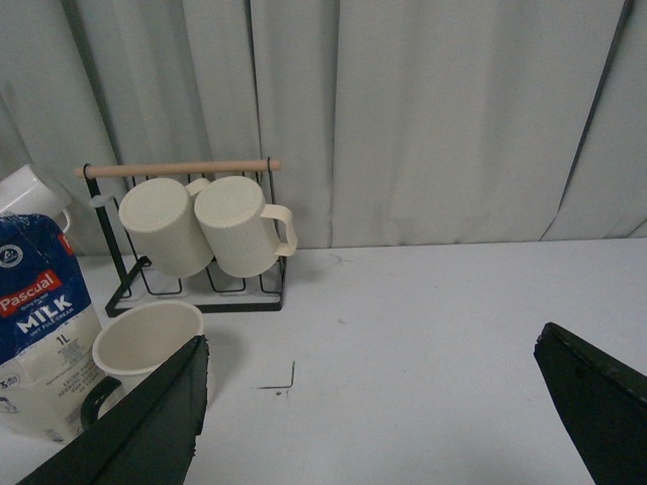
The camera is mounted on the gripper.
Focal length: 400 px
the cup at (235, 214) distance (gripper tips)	0.333 meters
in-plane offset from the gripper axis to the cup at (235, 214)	0.100 meters to the left, 0.108 meters down
